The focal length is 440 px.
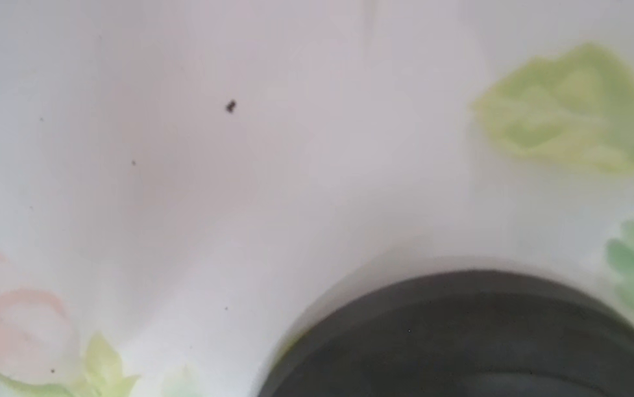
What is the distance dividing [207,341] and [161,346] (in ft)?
0.040

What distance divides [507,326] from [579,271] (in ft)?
0.062

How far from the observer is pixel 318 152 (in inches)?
3.62

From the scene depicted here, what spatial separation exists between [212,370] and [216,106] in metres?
0.060

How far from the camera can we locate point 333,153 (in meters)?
0.092

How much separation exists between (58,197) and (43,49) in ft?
0.095

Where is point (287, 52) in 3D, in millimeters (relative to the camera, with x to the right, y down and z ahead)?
(-7, -25, 87)

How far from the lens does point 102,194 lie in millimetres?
93

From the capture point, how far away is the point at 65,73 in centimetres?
8.7

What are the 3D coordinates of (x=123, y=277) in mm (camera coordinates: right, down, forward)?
(-47, 18, 98)

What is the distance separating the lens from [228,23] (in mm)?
86

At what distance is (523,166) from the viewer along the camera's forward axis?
3.69 inches

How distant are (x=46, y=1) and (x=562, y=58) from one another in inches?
3.82

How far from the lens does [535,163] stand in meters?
0.094

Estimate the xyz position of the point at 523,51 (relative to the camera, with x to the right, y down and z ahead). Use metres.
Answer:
(0.036, -0.024, 0.089)

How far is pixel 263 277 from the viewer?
9.9 centimetres

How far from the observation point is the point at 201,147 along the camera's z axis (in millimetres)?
91
